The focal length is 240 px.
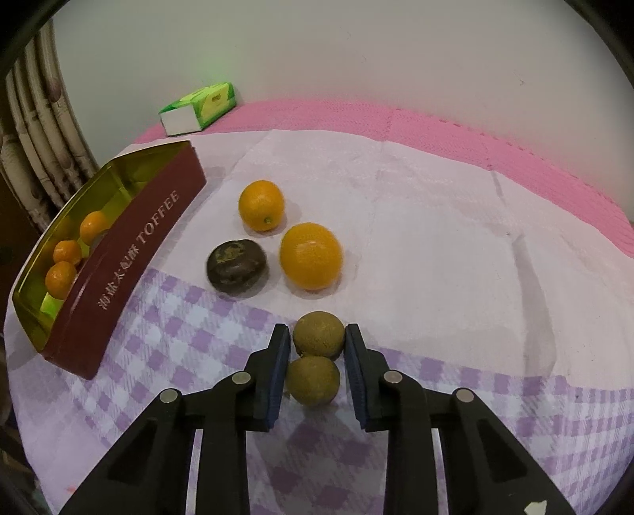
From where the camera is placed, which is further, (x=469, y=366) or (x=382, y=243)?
(x=382, y=243)

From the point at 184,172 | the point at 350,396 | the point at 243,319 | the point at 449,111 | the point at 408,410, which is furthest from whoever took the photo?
the point at 449,111

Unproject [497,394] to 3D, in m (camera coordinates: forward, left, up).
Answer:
(0.097, -0.104, -0.072)

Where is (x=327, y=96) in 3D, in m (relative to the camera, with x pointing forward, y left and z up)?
(0.355, -0.023, 0.307)

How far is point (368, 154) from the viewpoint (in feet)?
0.785

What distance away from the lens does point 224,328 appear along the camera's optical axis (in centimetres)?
13.4

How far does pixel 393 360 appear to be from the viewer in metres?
0.117

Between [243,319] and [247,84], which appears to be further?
[247,84]

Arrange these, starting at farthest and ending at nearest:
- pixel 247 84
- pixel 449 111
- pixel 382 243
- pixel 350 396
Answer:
pixel 247 84
pixel 449 111
pixel 382 243
pixel 350 396

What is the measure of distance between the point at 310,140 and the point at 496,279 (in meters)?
0.245

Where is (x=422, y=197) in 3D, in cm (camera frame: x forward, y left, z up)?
(19.3, -9.4, 6.3)

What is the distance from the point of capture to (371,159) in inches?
9.15

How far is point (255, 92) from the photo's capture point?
379 mm

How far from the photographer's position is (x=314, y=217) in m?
0.184

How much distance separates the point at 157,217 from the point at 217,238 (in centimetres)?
6.0

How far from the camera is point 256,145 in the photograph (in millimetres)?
270

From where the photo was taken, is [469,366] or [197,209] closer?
[469,366]

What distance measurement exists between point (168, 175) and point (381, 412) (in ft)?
0.729

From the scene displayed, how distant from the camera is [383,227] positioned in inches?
6.84

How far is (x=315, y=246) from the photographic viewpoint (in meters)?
0.127

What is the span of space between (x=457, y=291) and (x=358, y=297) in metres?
0.067

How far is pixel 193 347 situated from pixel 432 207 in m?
0.206

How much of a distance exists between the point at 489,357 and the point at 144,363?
212 millimetres
